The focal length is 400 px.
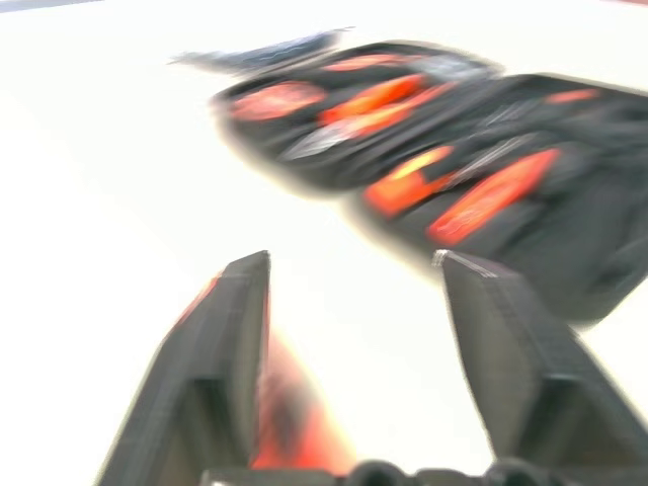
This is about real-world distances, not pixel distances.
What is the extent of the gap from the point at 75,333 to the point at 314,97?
203mm

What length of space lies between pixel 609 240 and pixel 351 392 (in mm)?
143

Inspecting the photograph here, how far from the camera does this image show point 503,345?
0.068m

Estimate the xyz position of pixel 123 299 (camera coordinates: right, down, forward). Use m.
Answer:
(-0.089, 0.025, 0.176)

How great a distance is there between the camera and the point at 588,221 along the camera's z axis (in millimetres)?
196

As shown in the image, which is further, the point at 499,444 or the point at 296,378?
the point at 296,378

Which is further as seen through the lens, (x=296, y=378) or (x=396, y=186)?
(x=396, y=186)

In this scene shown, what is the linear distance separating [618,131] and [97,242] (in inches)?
12.77

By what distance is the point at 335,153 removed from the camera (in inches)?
9.21

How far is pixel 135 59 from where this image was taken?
433mm

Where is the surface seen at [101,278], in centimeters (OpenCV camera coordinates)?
(-10.4, 1.7, 18.6)

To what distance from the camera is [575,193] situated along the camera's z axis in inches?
8.31

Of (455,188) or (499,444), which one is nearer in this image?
(499,444)

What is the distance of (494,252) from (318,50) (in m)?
0.349

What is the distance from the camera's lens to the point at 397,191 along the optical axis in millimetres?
213

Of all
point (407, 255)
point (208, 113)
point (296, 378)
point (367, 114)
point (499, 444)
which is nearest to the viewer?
point (499, 444)

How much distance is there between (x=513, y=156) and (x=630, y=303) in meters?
0.101

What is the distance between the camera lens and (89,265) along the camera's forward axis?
7.62 inches

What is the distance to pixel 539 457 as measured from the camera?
6.9cm

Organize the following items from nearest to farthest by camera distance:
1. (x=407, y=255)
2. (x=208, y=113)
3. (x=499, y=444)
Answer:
(x=499, y=444), (x=407, y=255), (x=208, y=113)

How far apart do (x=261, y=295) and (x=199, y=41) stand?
1.474 feet

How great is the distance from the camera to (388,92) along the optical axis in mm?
287

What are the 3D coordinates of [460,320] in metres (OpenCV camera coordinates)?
(0.031, 0.017, 0.090)
